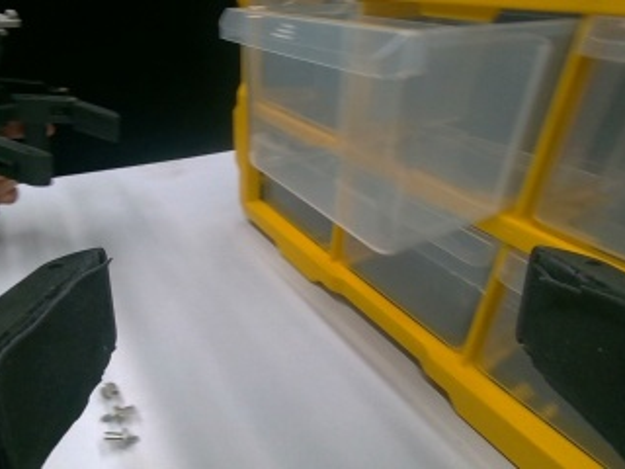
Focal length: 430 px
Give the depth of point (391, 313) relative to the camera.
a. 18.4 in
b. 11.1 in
b
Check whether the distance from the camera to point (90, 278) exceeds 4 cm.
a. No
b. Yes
b
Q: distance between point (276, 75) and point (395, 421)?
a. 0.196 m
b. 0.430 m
a
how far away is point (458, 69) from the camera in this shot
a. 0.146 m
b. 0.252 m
a
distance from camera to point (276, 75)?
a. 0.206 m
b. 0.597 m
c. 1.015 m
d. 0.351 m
a
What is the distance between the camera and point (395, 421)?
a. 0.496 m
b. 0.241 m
b
